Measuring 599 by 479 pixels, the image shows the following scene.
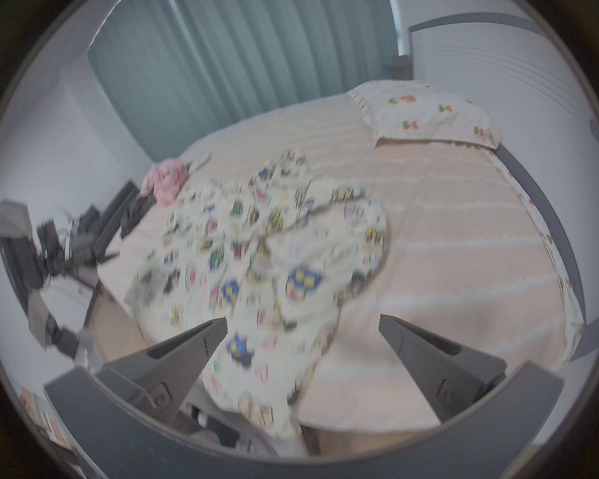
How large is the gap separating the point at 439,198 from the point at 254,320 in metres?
0.36

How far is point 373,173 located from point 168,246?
550mm

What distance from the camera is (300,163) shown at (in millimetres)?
391

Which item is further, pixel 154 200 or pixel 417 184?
pixel 154 200

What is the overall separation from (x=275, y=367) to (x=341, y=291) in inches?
4.69

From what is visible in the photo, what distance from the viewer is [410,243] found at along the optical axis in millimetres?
207

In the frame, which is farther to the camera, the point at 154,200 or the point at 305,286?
the point at 154,200

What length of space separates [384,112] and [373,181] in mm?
238

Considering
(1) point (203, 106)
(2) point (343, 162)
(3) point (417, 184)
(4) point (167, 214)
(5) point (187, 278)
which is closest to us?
(3) point (417, 184)

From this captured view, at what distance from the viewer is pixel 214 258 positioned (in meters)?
0.29

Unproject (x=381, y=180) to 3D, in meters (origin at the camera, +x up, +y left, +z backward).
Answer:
(0.118, -0.164, -0.290)

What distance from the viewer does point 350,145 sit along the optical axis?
392 millimetres

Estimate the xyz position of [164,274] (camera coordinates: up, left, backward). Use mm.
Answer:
(-84, 330, -321)

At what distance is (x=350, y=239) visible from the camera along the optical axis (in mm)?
227

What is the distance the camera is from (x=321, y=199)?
275 mm

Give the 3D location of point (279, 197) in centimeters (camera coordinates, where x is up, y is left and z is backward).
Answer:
(8.9, 4.1, -32.9)

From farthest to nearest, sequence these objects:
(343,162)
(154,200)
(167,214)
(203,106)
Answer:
1. (203,106)
2. (154,200)
3. (167,214)
4. (343,162)

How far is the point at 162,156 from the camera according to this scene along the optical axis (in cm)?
174.0

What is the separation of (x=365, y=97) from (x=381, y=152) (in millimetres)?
452

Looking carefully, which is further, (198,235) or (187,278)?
(198,235)

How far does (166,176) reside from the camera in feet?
1.87

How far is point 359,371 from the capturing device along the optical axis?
14.4 centimetres

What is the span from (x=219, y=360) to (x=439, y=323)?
286 millimetres
